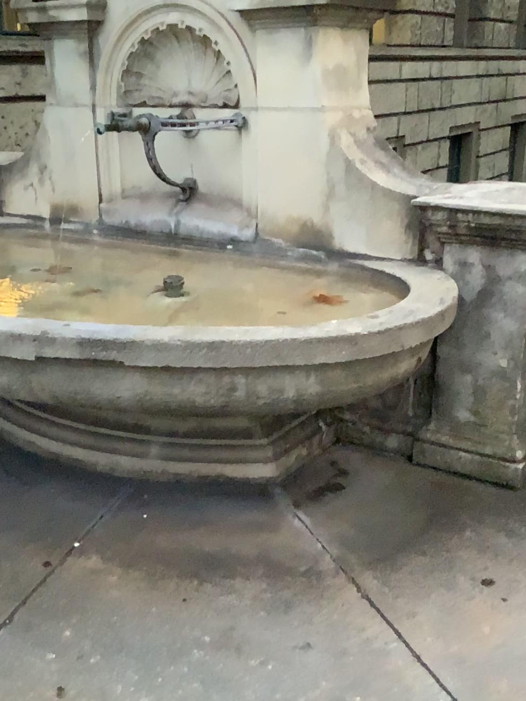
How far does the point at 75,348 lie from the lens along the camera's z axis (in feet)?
8.20

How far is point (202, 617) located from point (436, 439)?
1.31 meters

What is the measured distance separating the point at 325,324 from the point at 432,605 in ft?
2.93

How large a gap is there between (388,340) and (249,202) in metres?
1.27

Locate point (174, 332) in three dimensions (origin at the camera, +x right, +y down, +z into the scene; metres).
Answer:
(-0.26, -0.05, 2.49)

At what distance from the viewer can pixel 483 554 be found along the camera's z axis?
277 cm

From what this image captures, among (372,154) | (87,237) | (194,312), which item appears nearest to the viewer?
(194,312)

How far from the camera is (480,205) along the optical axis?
9.72 feet

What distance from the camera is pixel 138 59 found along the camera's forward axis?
3.84 metres

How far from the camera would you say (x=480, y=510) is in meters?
3.05

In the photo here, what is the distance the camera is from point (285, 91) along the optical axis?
337 cm

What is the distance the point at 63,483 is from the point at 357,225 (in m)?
1.52

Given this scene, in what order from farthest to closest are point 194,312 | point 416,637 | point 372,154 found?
1. point 372,154
2. point 194,312
3. point 416,637

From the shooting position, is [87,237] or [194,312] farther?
[87,237]

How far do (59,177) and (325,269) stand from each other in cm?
153

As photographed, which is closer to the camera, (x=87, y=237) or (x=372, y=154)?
(x=372, y=154)

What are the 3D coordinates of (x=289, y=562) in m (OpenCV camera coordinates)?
(0.09, 0.69, 2.72)

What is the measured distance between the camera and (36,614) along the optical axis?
2438 mm

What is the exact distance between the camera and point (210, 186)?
12.5 ft

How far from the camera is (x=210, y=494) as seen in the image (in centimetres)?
313

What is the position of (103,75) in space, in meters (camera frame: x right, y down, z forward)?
(-0.73, -1.27, 3.86)

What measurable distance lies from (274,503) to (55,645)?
3.36 ft

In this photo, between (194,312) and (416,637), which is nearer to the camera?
(416,637)
